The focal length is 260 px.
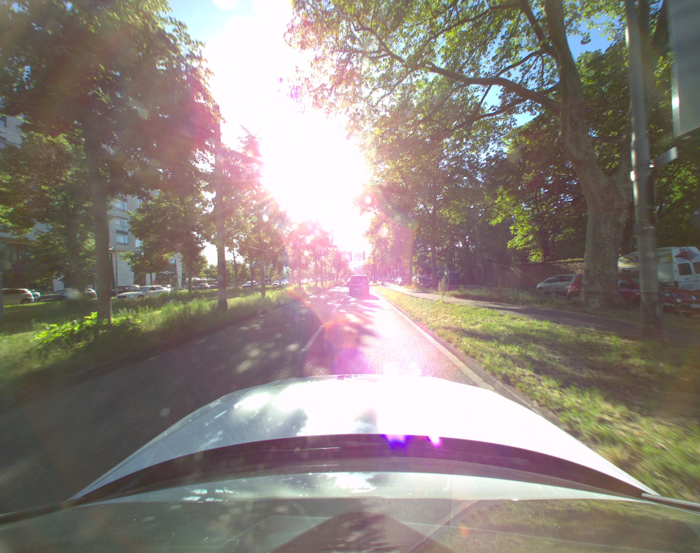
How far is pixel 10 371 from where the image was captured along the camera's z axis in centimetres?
362

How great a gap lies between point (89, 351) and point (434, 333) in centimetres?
720

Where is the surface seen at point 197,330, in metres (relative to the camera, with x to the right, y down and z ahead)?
(-4.31, 1.50, 7.17)

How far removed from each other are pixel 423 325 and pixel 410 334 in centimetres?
99

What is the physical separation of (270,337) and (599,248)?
1036cm

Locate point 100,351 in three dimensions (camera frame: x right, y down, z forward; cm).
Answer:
(-470, 139, 484)

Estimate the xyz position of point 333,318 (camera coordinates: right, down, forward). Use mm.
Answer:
(-811, 1633, 9979)

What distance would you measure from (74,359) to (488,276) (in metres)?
40.1

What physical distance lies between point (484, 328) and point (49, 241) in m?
36.3

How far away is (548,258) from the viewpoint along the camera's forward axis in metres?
25.7

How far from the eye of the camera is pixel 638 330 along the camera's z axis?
5.01m

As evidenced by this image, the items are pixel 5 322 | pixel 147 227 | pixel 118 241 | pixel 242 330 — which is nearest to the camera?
pixel 242 330

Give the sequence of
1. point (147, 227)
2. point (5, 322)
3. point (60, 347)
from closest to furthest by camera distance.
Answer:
point (60, 347) < point (5, 322) < point (147, 227)

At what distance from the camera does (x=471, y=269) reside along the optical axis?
4301 cm

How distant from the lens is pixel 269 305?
527 inches

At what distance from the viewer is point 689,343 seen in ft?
15.5

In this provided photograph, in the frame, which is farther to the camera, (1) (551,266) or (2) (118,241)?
(2) (118,241)

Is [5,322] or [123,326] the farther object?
[5,322]

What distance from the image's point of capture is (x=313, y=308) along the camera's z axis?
43.4 feet

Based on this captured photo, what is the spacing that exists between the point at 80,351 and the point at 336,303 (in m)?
11.7

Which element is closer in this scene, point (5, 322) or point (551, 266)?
point (5, 322)

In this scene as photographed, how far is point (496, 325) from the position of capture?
6.73 m

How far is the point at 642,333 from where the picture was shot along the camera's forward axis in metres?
4.95
